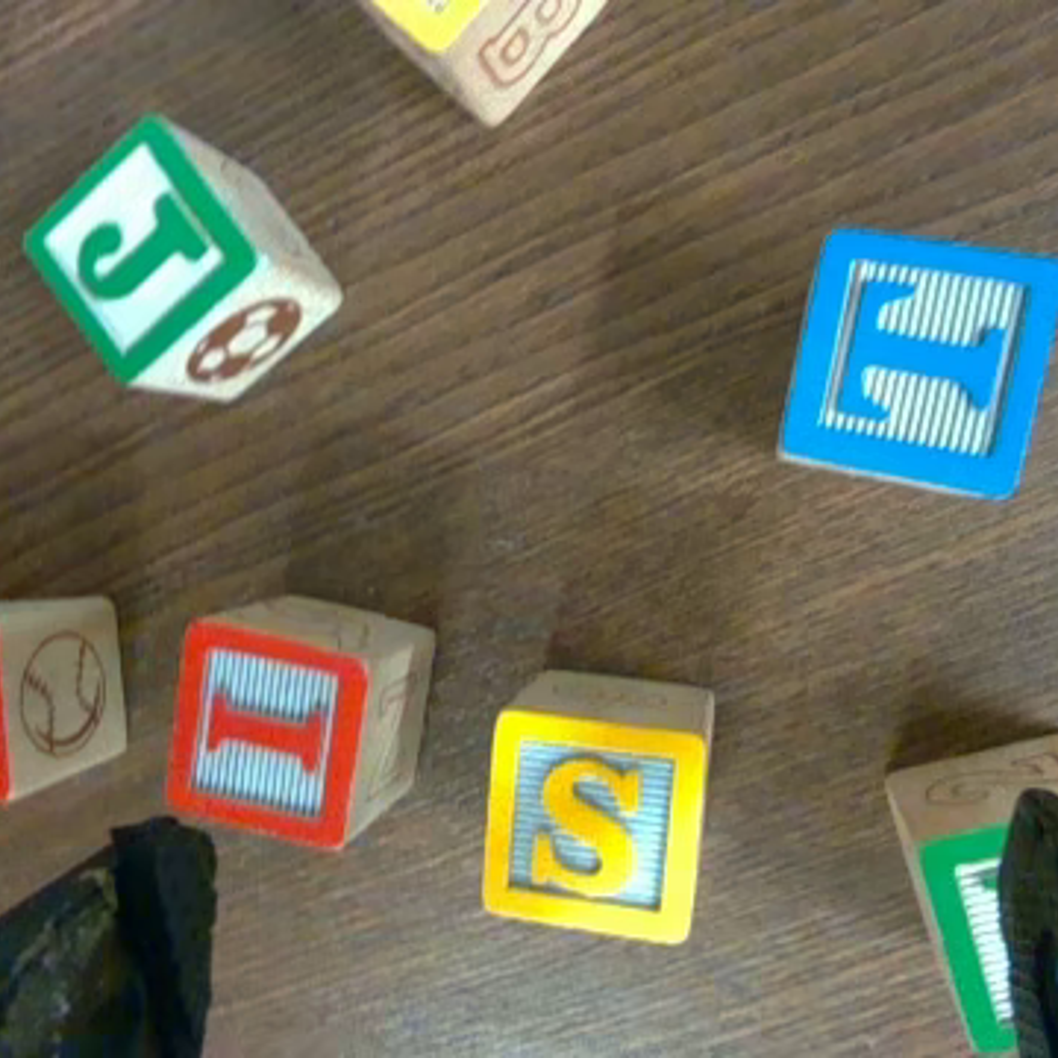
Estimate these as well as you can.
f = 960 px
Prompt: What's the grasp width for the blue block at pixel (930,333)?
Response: approximately 1.2in

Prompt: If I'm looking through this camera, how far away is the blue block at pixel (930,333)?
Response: approximately 4.8in

